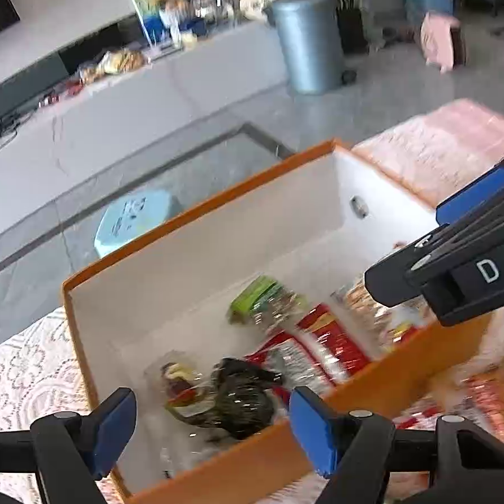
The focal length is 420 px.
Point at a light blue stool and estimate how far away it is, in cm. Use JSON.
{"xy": [133, 215], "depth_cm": 104.8}
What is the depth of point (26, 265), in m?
1.35
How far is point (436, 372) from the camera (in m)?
0.27
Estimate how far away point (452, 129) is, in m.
0.50
